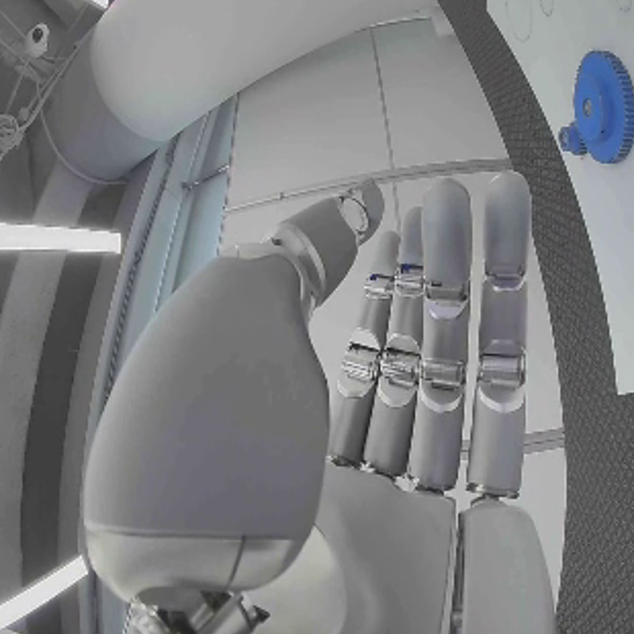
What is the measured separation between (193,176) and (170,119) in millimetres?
858

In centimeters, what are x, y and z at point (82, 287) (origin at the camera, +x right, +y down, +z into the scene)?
(-148.2, -14.0, 138.2)

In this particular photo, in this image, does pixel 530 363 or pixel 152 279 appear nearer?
pixel 530 363

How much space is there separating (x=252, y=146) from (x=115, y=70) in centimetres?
82.6

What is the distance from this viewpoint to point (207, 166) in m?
2.135

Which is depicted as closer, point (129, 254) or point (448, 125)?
point (448, 125)

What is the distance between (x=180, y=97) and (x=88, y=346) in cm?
124.3

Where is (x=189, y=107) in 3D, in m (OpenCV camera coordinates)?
(-0.721, -0.949, 1.298)

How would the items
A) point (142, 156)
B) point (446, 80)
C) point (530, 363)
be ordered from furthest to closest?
point (142, 156), point (446, 80), point (530, 363)

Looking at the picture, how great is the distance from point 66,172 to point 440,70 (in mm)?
2284

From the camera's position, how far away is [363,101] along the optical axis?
1.220 meters

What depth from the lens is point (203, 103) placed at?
51.06 inches

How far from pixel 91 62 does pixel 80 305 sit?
1.132 metres

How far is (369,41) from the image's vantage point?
129.9cm

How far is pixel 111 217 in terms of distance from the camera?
168.2cm

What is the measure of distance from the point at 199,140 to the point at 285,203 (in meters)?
1.708

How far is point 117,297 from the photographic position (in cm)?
138.4

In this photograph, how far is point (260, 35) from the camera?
1015 mm

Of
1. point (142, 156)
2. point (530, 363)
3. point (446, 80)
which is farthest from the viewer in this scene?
point (142, 156)

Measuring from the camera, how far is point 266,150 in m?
1.349

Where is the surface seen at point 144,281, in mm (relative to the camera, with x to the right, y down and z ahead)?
(-1173, -189, 1662)

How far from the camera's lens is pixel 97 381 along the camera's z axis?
1189mm
